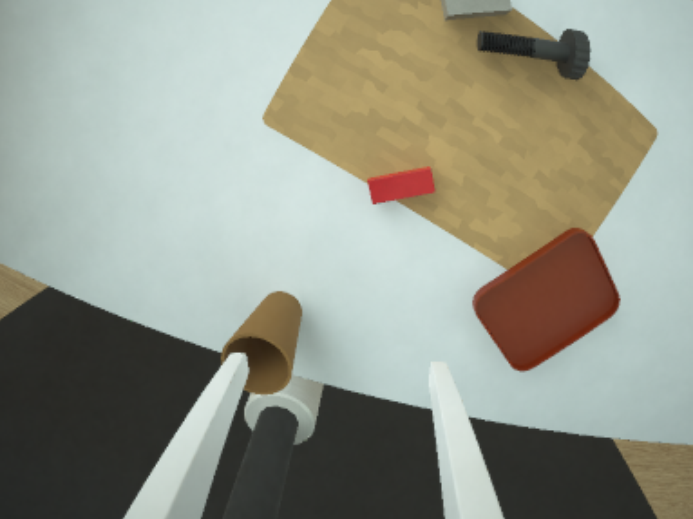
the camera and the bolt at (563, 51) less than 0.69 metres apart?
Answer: yes
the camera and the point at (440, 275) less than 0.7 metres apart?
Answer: yes
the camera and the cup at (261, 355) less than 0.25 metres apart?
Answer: no
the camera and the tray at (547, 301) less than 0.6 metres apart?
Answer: yes
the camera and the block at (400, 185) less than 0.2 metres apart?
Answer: no
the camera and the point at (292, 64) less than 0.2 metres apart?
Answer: no
